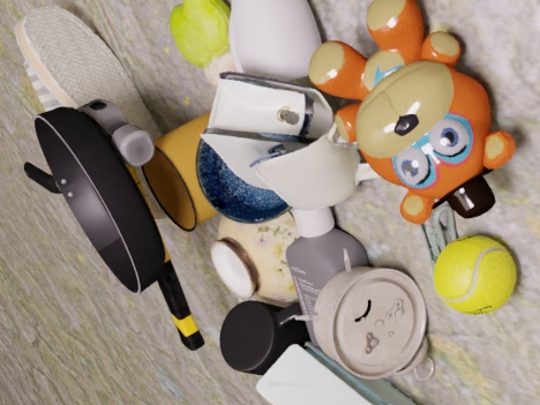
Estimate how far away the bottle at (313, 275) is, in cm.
105.9
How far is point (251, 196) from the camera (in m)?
0.989
